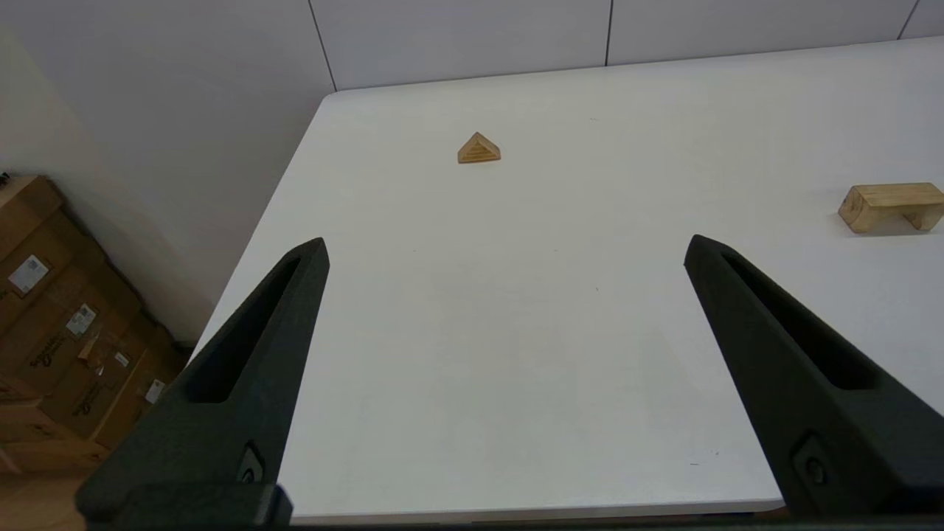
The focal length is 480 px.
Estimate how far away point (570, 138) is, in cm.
55.1
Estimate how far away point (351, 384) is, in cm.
33.9
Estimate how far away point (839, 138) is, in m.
0.51
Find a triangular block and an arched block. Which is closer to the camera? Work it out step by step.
Triangular block: at (479, 150), depth ≈ 52.5 cm
Arched block: at (891, 206), depth ≈ 37.6 cm
Depths: 37.6 < 52.5
Closer: arched block
